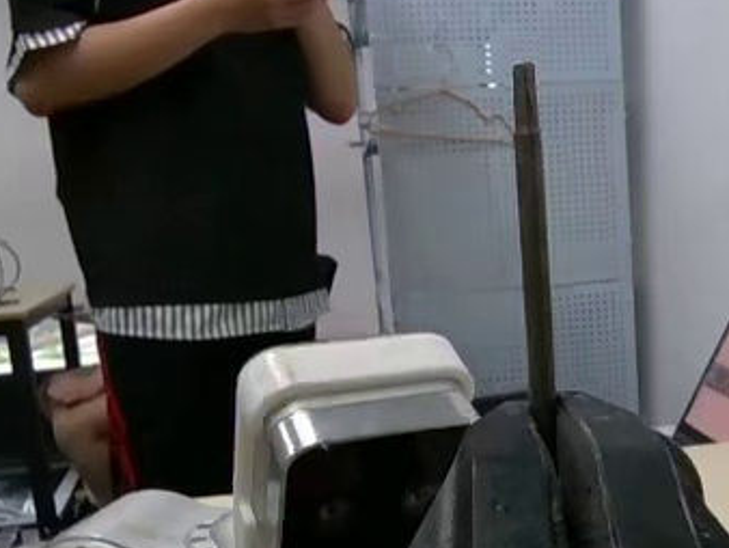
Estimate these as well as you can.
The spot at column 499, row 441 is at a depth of 7.9 cm.
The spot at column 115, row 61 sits 101.6 cm from the camera.
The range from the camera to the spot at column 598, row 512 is 6.8 cm.
